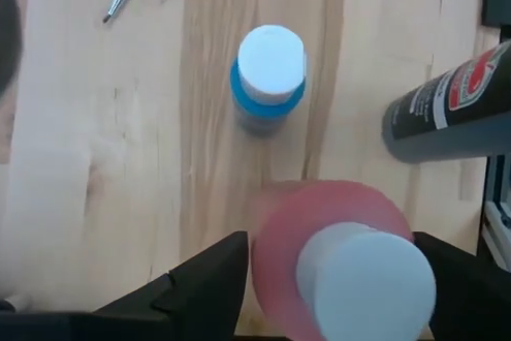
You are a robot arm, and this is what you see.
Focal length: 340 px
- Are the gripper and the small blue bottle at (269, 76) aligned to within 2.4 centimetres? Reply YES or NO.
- NO.
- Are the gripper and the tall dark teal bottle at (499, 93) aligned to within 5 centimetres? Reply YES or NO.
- NO.
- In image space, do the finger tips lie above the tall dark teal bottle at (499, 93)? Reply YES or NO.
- NO.
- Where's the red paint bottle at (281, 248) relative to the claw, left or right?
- Left.
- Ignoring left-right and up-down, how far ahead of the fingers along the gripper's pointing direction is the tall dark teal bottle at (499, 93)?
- 4 centimetres.
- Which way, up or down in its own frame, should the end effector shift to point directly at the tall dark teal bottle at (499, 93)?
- Up.
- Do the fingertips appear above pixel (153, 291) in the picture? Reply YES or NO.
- YES.
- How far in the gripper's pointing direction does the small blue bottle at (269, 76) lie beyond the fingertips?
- 3 centimetres.
